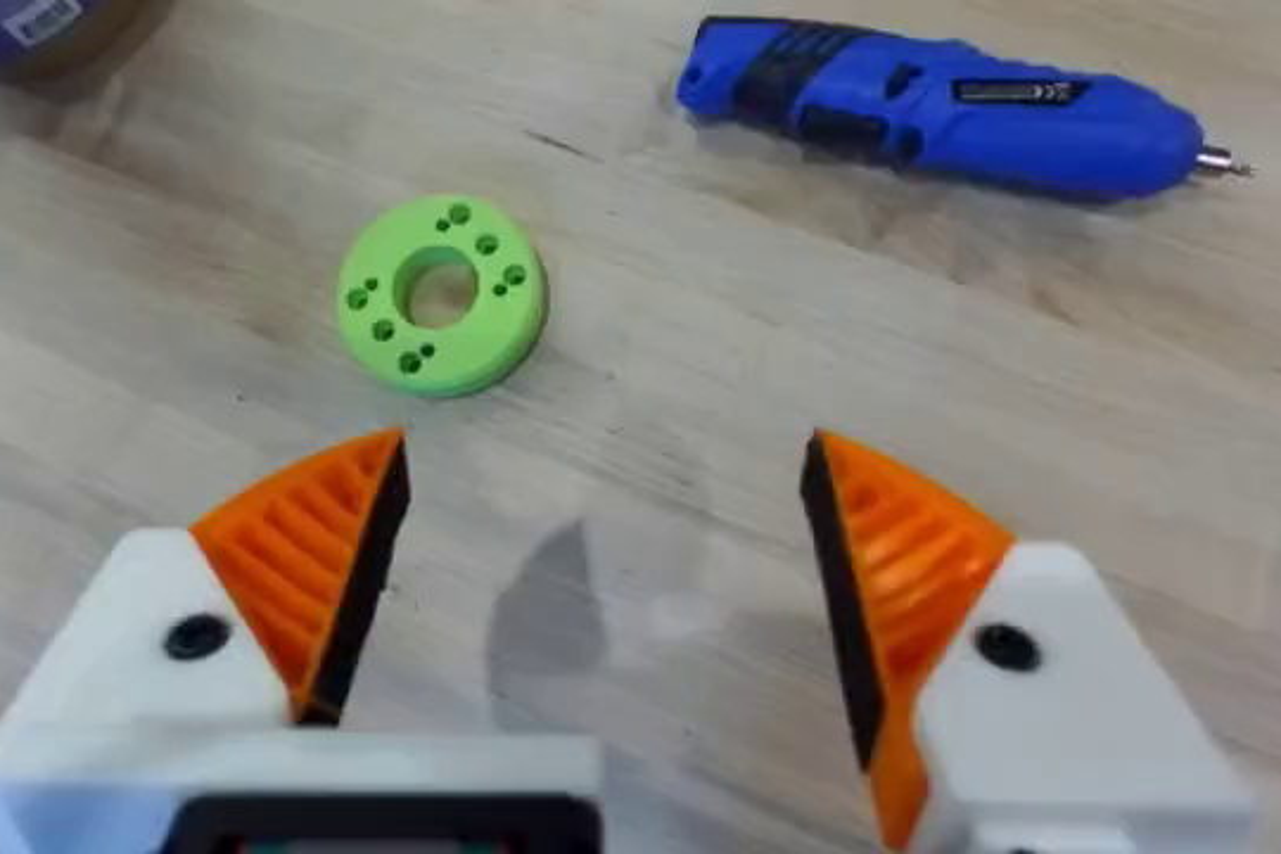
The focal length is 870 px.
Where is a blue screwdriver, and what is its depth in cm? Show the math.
Position in the image: (935, 107)
Edges: (953, 178), (977, 48)
Size in pixels = sqrt((977 - 953)**2 + (178 - 48)**2) = 132 px
Real size ~ 5.1 cm
Distance = focal length * real size / size in pixels = 870 * 5.1 / 132 = 33.6 cm
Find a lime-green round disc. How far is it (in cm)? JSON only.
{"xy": [440, 290], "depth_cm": 39.0}
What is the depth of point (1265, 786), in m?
0.314
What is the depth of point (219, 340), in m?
0.401
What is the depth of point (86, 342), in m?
0.409
